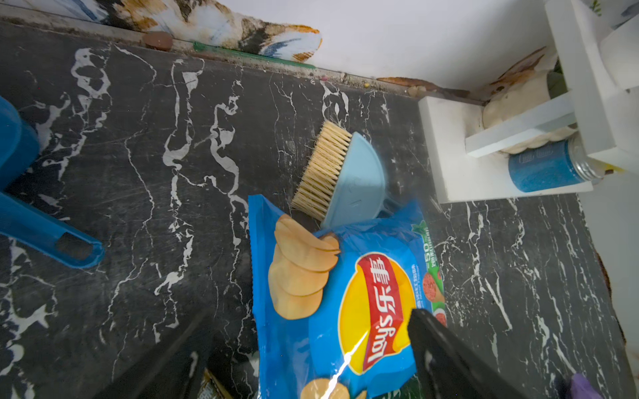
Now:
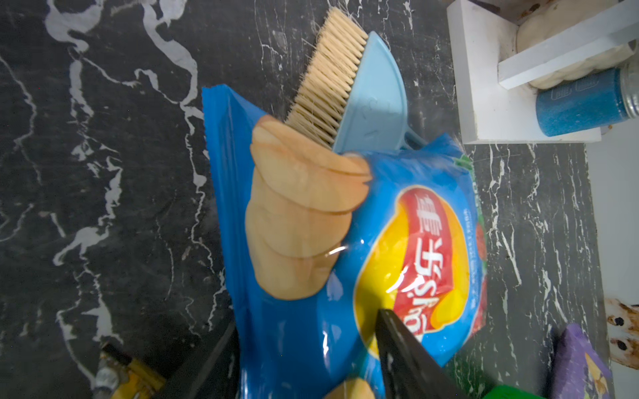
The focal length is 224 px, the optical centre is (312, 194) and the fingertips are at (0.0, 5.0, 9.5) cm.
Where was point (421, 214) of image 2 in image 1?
[374, 271]
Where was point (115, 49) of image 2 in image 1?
[195, 166]
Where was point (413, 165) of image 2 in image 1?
[373, 237]
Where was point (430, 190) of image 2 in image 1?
[382, 254]
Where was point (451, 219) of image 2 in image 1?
[398, 272]
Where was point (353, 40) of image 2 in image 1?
[341, 139]
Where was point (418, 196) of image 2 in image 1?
[372, 259]
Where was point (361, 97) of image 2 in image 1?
[347, 178]
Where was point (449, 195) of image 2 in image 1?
[399, 256]
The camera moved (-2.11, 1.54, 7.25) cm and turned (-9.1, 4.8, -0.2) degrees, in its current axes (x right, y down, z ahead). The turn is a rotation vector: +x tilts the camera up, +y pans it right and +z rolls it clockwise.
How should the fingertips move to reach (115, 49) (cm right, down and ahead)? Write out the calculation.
Match in image 1: (195, 166)
Lens distortion: small
With the camera's turn undone = (195, 166) rotated by (9.1, -4.8, 0.2) degrees = (165, 126)
Parallax in y = 126 − 49 = 77 px
Pixels from centre = 126 − 194 = -68 px
Depth = (focal length × move down − pixels from centre × move ahead) ÷ parallax = (224 × 1.54 − (-68) × 7.25) ÷ 77 = (344.96 − (-493)) ÷ 77 = 837.96 ÷ 77 = 10.9 cm
Right of the camera ≈ -9.6 cm
Down from the camera ≈ -6.7 cm
From the fingertips = (right, down, depth) − fingertips = (-9.6, -6.7, 10.9) − (0.0, 5.0, 9.5) = (-9.6, -11.7, 1.4) cm
Between the fingers? no
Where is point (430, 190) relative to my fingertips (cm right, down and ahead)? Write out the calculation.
Match in image 1: (382, 254)
Lens distortion: small
With the camera's turn undone = (382, 254) rotated by (9.1, -4.8, 0.2) degrees = (360, 216)
Parallax in x = 360 − 430 = -70 px
Pixels from centre = 360 − 312 = 48 px
Depth = (focal length × move right − pixels from centre × move ahead) ÷ parallax = (224 × (-2.11) − 48 × 7.25) ÷ (-70) = (-472.64 − 348) ÷ (-70) = -820.64 ÷ (-70) = 11.7 cm
Right of the camera = (x − centre x) × depth ÷ focal length = (430 − 312) × 11.7 ÷ 224 = 6.2 cm
Down from the camera = (y − centre y) × depth ÷ focal length = (190 − 194) × 11.7 ÷ 224 = -0.2 cm
From the fingertips = (right, down, depth) − fingertips = (6.2, -0.2, 11.7) − (0.0, 5.0, 9.5) = (6.2, -5.2, 2.2) cm
Between the fingers? no
